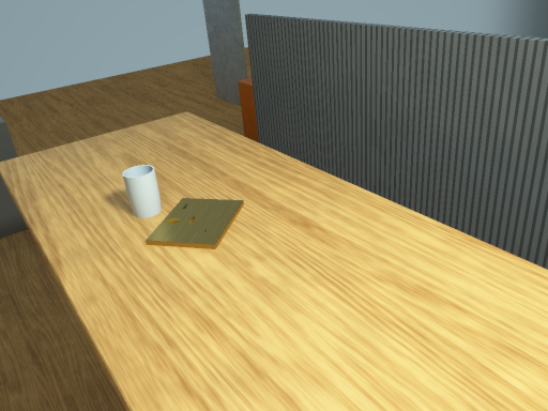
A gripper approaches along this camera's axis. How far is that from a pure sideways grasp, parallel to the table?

approx. 28 degrees

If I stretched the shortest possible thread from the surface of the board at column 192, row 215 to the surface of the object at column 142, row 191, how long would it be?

approx. 2.6 cm

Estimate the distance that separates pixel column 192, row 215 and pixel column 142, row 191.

approx. 9.1 cm

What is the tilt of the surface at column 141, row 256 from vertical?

approx. 90 degrees

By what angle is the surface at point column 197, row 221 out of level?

approx. 4 degrees

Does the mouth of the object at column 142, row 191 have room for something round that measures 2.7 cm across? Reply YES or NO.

YES

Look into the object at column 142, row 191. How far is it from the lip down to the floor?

approx. 6.9 cm

